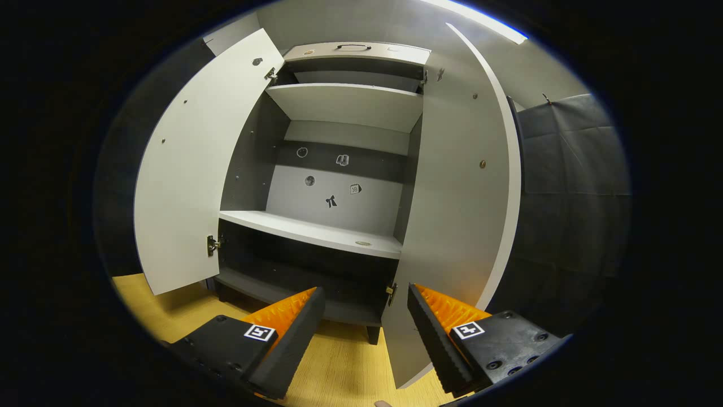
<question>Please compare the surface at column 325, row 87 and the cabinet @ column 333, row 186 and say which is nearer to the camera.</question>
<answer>surface at column 325, row 87</answer>
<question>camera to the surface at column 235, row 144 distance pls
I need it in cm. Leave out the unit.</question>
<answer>36.8</answer>
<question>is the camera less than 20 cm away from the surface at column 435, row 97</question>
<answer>nope</answer>
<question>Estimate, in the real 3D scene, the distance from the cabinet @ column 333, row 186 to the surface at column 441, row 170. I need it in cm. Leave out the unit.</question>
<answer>44.4</answer>
